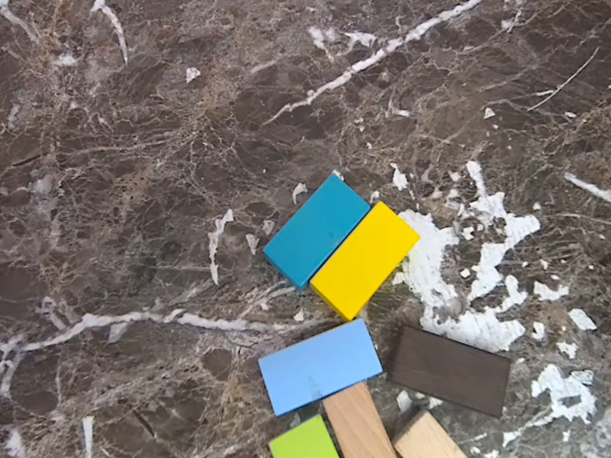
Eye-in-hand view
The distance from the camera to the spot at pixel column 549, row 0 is 0.350 metres.
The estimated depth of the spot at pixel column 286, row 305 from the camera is 0.297 metres.
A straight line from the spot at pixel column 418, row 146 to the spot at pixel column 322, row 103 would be 0.065 metres long.
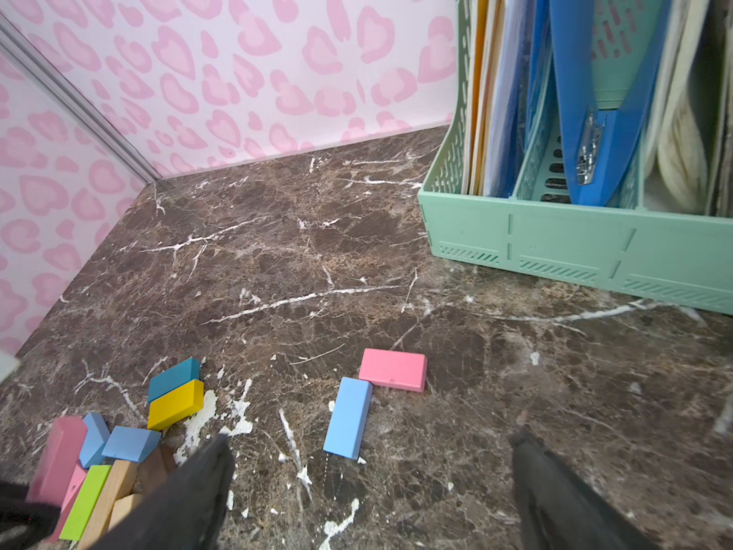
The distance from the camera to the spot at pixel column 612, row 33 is 0.330 metres.
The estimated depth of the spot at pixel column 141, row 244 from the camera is 0.600 metres.
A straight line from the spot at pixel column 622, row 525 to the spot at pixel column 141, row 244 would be 0.733 metres long.
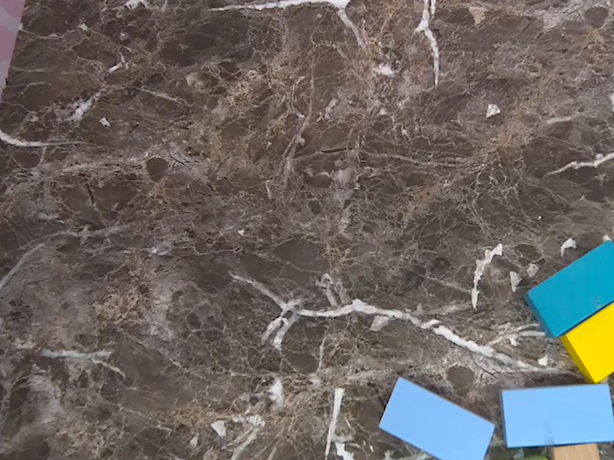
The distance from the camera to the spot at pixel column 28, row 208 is 0.371 metres.
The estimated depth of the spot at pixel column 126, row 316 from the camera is 0.325 metres.
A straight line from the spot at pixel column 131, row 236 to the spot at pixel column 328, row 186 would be 0.138 metres long.
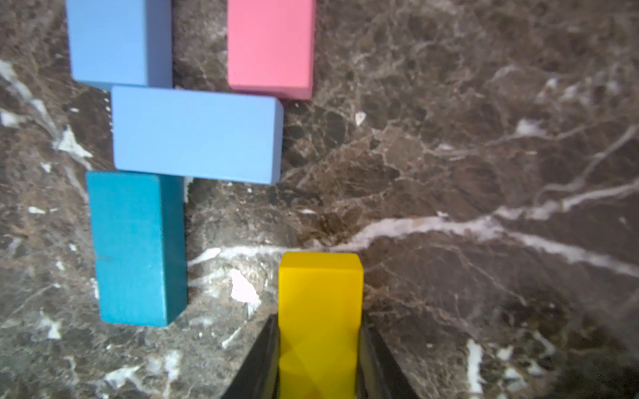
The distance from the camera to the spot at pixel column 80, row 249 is 0.107 metres.
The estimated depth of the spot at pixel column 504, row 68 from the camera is 0.087 metres.
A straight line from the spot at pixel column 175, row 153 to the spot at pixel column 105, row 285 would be 0.061 metres long.
